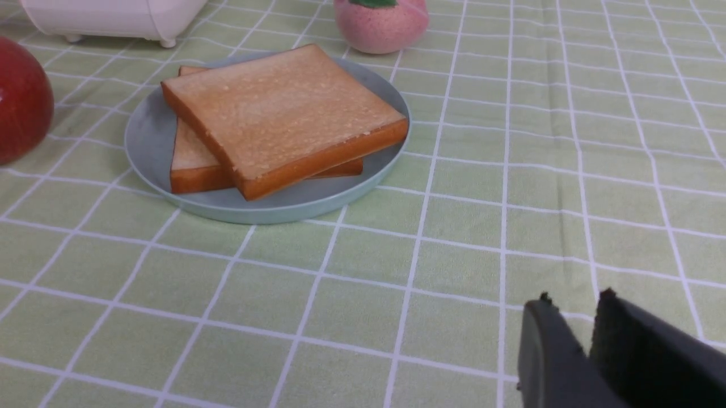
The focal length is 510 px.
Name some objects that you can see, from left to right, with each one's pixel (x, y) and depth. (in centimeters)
red apple: [26, 97]; 31.9 cm
gray plate: [150, 131]; 34.9 cm
bread slice: [194, 169]; 30.5 cm
bread slice: [274, 123]; 31.6 cm
pink peach: [381, 30]; 41.9 cm

